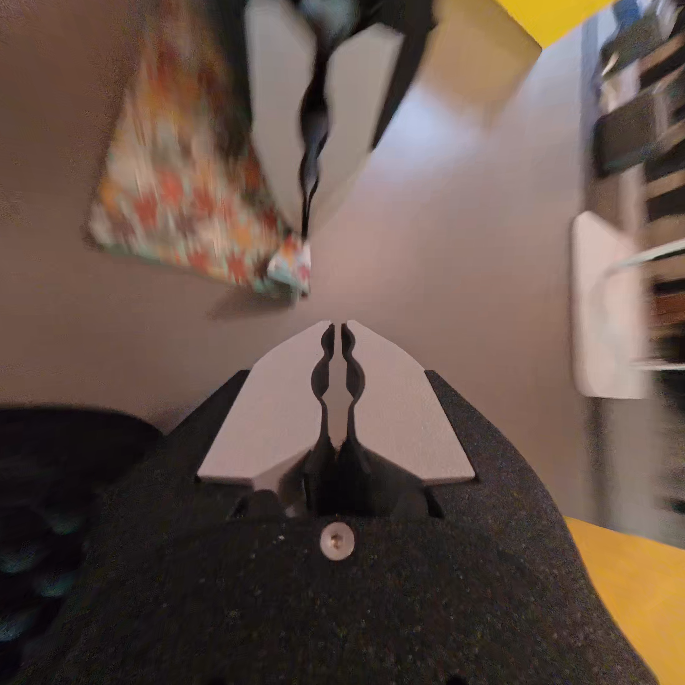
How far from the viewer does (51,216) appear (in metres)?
0.127

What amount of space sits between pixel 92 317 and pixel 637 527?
58.8cm

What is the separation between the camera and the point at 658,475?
404 mm

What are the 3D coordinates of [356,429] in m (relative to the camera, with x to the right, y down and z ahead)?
(0.004, 0.023, 0.075)

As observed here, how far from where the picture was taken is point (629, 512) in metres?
0.354

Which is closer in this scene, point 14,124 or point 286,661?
point 286,661

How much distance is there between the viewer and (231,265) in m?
0.162

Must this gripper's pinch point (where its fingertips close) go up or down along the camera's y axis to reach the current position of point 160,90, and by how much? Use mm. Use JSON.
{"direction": "up", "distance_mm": 122}

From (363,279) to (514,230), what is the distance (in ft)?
0.644

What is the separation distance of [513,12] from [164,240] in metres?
0.433

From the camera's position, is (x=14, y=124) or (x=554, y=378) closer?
(x=14, y=124)

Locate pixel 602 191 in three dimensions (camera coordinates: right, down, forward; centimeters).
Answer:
(35.9, -20.9, 39.8)

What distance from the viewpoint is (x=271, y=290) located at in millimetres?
171

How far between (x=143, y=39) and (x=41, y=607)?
253mm

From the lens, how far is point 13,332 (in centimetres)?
12.0

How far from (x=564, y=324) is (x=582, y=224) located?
0.448 ft

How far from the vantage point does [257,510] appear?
57 millimetres

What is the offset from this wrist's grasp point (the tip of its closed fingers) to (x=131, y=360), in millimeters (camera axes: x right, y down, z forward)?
(-100, 17, -6)

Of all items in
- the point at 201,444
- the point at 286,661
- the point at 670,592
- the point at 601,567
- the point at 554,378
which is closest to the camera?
the point at 286,661

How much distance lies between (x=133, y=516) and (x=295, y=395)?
0.143 ft

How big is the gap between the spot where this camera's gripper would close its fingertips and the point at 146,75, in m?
0.160

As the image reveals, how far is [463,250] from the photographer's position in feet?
0.834

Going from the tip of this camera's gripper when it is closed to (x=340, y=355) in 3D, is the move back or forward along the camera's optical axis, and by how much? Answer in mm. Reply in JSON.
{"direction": "forward", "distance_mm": 46}

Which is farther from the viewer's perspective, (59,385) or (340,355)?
(340,355)

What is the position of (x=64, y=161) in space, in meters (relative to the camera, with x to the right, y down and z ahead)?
(-0.125, -0.081, 0.129)

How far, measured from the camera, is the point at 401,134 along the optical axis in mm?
228

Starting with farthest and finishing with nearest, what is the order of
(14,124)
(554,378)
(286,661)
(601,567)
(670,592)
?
(554,378) → (601,567) → (670,592) → (14,124) → (286,661)
